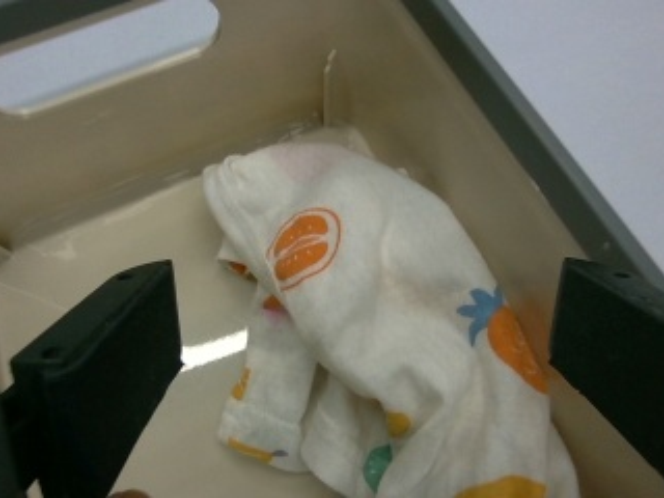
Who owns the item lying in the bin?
Can't tell from the photo
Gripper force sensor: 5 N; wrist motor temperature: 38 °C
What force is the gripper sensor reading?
The gripper force sensor reads 5 N.
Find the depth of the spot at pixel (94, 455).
Somewhere near 2.6 in.
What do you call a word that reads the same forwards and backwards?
A word that reads the same both ways is called a palindrome.
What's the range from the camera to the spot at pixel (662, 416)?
Estimated at 2.7 in.
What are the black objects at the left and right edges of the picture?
Gripper fingers
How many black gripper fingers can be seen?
Two black gripper fingers can be seen.
